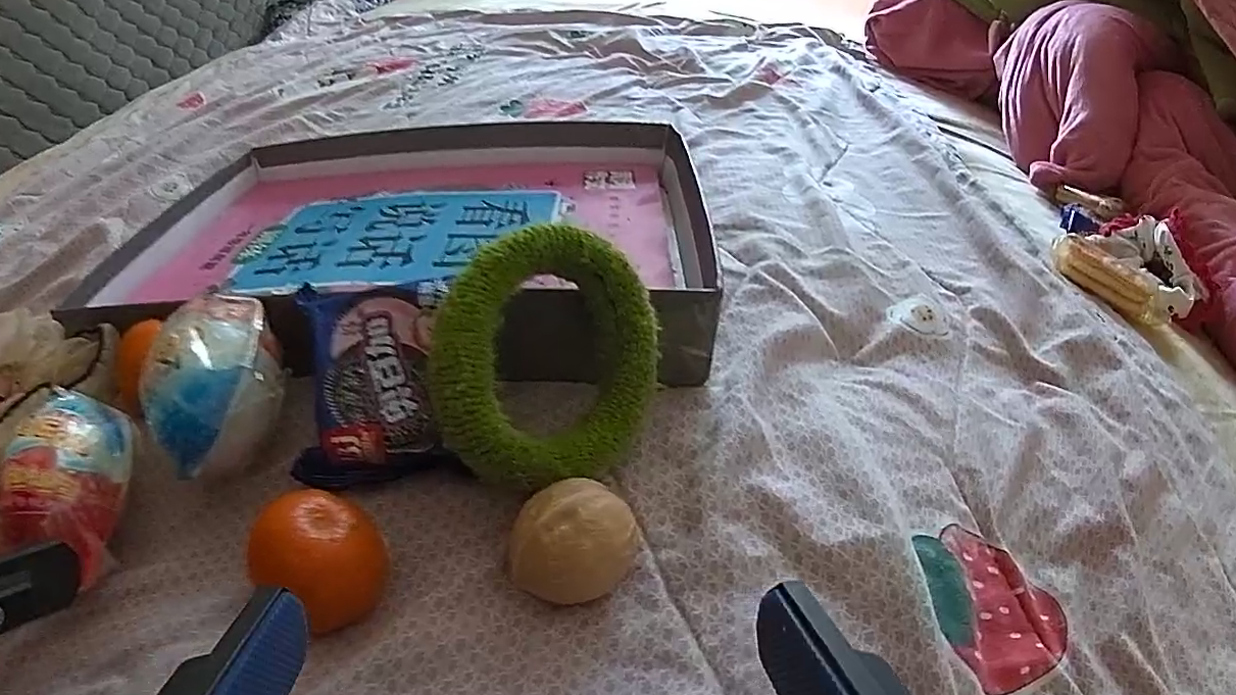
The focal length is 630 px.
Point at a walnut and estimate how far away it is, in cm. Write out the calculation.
Pixel: (574, 540)
Opposite edges: (552, 604), (597, 482)
Apparent size = √((597 - 552)² + (604 - 482)²) = 130 px
True size ≈ 3.4 cm
Depth = focal length × true size / apparent size = 630 × 3.4 / 130 = 16.5 cm
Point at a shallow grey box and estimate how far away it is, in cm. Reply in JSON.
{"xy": [701, 308], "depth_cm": 20.4}
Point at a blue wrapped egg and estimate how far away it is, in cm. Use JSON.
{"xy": [213, 385], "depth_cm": 17.2}
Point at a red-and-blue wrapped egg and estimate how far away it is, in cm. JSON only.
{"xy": [63, 487], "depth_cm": 15.4}
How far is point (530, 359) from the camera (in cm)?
22.4
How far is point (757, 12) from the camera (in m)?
1.123
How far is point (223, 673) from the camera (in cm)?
8.0
